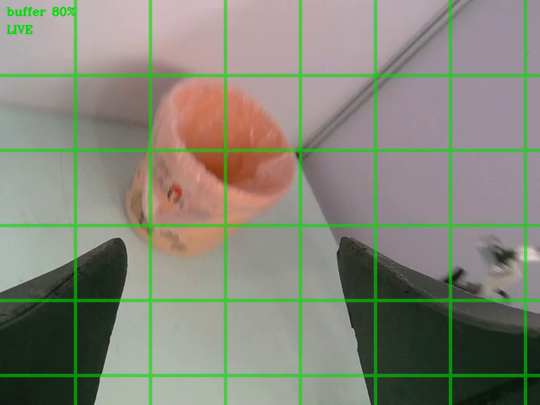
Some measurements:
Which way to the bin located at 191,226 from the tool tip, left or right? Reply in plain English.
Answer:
It's left for the bin located at 191,226.
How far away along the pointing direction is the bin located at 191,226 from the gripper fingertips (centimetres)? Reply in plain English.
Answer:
About 25.8 centimetres, forward only.
